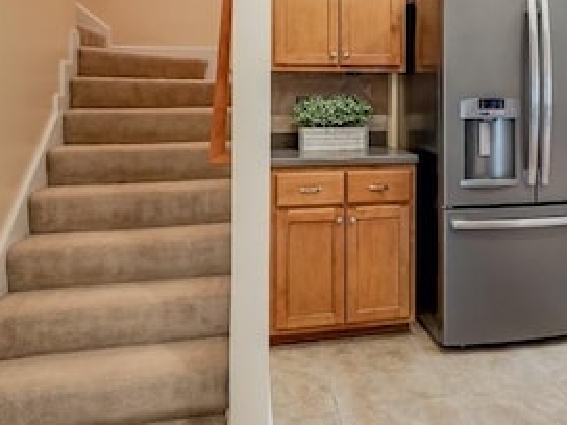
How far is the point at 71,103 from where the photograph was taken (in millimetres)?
3684

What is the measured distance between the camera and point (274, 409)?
2.49 metres

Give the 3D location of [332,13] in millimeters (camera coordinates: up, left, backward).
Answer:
(1140, -282, -3090)

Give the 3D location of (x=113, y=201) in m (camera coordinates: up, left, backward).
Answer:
(0.08, 0.79, -2.97)

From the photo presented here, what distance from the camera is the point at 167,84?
144 inches

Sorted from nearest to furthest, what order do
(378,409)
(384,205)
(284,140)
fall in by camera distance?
(378,409) < (384,205) < (284,140)

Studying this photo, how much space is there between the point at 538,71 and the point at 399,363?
158 cm

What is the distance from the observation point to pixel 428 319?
10.1ft

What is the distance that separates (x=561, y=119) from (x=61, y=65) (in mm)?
2859

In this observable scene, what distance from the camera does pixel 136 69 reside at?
4.04 metres

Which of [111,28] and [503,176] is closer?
[503,176]

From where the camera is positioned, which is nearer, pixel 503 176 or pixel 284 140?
pixel 503 176

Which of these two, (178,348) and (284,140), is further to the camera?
(284,140)

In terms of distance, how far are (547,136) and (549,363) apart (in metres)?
1.09

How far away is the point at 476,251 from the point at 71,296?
1.83 m

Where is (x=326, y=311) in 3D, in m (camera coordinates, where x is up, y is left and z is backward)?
(-0.49, -0.25, -3.04)

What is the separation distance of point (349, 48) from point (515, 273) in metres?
1.53

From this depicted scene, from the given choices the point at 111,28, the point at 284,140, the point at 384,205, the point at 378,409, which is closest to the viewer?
the point at 378,409

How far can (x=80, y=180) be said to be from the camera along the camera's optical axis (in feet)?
10.7

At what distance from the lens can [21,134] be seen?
293 centimetres

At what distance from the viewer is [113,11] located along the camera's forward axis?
4.59m

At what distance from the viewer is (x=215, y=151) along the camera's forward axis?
7.09ft

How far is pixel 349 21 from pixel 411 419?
2.06 m
